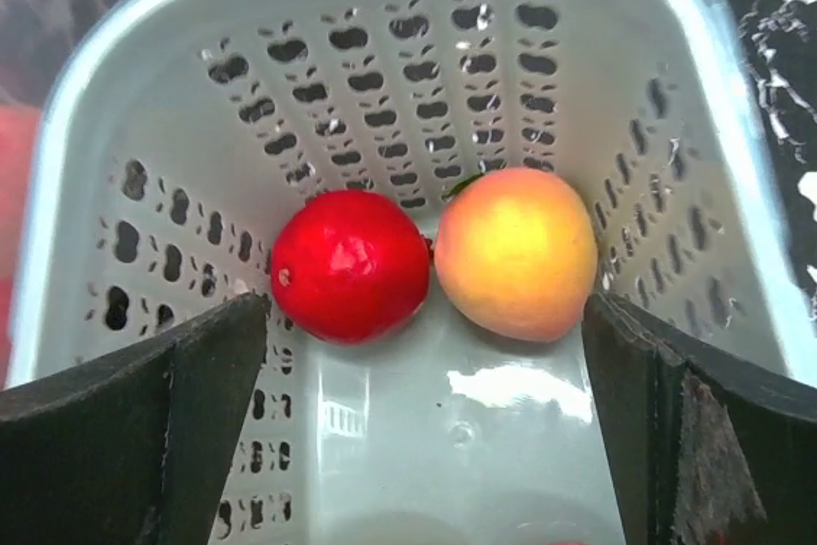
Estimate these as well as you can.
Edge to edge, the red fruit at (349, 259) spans 6.9 centimetres.
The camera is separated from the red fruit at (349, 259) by 24.4 centimetres.
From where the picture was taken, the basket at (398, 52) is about 21.0 centimetres away.
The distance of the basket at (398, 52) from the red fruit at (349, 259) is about 8.8 centimetres.
